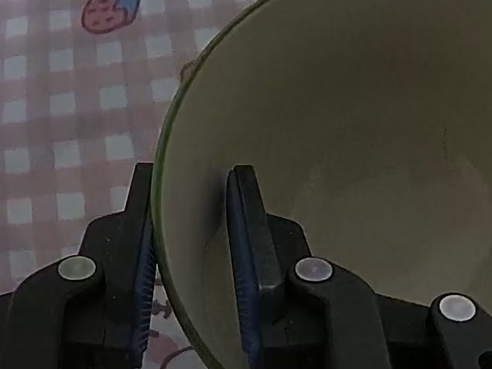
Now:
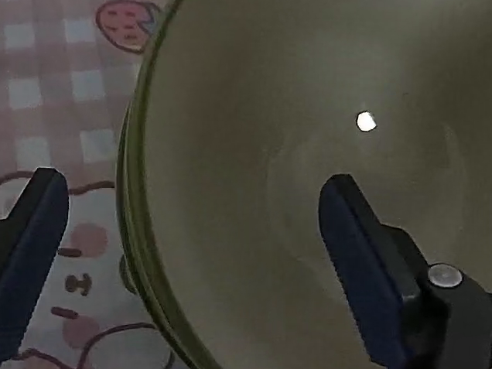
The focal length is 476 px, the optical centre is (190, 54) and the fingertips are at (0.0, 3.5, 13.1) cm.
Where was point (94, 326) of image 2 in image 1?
[173, 345]
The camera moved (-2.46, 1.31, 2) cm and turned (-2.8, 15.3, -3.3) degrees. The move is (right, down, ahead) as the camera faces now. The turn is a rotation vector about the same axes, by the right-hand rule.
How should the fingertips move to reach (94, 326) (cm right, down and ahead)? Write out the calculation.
Same point in image 1: (173, 345)
Lens distortion: too large to triangulate
Depth ≈ 14.1 cm
Right of the camera ≈ -3.3 cm
Down from the camera ≈ 9.3 cm
From the fingertips = (right, down, depth) - fingertips = (-3.3, 9.3, 14.1) - (0.0, 3.5, 13.1) = (-3.3, 5.8, 1.0) cm
Is that point where the fingertips would close? no
